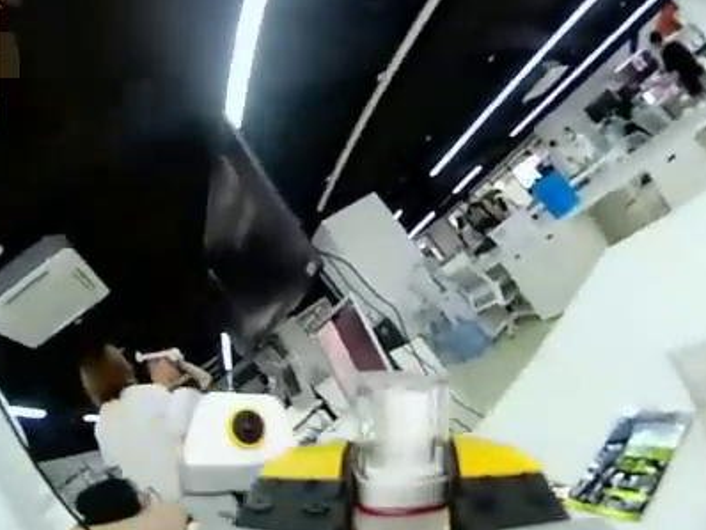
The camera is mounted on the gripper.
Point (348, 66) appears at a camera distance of 2739 millimeters.
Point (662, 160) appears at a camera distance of 1571 millimeters.
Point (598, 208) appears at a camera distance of 2601 millimeters.
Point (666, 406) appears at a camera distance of 301 millimeters.
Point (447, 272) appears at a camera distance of 3795 millimeters.
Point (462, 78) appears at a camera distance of 3733 millimeters.
